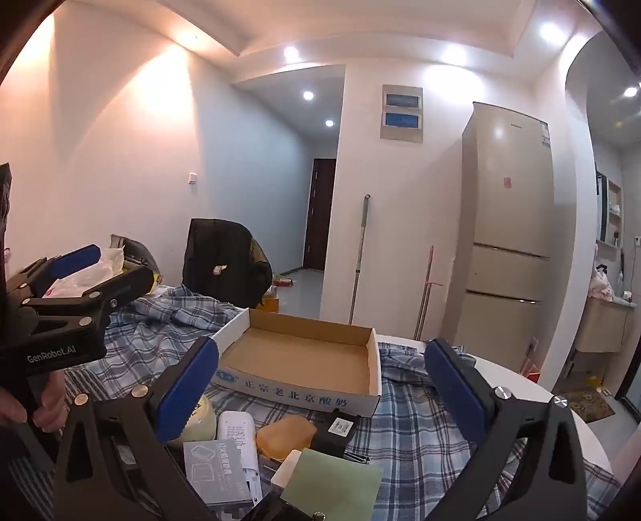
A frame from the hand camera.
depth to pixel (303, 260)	4.86 m.
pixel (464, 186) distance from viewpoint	1.38 m.
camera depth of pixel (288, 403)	0.27 m.
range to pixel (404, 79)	1.47 m.
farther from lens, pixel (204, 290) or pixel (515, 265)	Pixel (204, 290).
